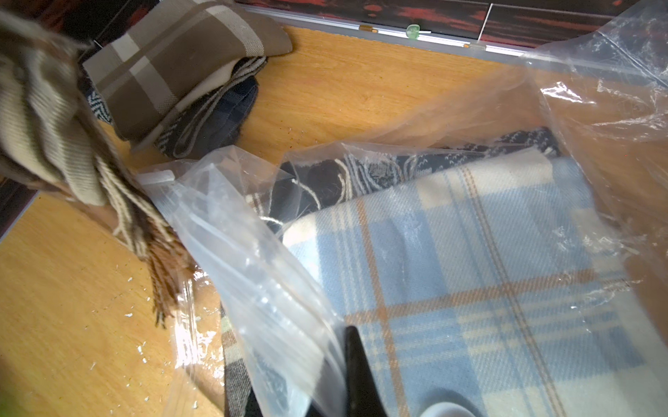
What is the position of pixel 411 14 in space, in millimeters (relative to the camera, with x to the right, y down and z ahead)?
(127, -299, 387)

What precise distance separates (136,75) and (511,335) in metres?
0.54

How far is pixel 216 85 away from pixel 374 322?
36.5cm

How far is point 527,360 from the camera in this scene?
152mm

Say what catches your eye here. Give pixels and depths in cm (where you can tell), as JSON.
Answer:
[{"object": "vacuum bag", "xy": [598, 106], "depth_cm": 29.7}, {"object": "brown plaid scarf", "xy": [43, 125]}, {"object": "blue plaid cloth", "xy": [470, 271], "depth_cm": 17.4}]

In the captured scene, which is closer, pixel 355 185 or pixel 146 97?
pixel 355 185

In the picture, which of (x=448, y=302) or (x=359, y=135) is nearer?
(x=448, y=302)

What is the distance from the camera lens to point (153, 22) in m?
0.39

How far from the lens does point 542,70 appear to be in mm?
332

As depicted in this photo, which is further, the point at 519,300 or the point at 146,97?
the point at 146,97

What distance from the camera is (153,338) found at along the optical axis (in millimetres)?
304

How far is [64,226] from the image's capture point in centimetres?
38.7

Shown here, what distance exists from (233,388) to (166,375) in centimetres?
12.2

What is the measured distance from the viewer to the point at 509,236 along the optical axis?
175 millimetres

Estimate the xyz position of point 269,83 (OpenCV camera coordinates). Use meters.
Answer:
(-0.112, -0.202, 0.407)

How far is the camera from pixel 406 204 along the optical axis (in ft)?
0.64

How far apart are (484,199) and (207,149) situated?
36.1 cm

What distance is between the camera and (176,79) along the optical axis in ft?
1.12
